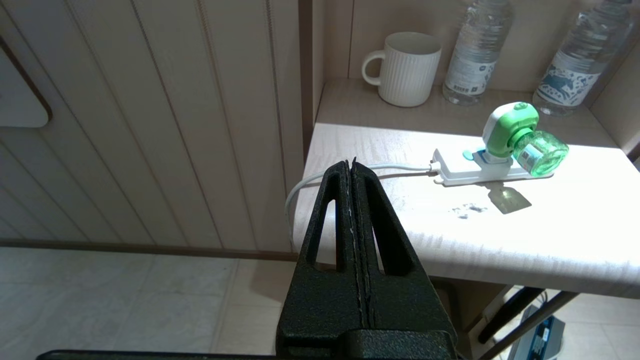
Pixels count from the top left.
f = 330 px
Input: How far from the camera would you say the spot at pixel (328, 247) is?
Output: 37.0 cm
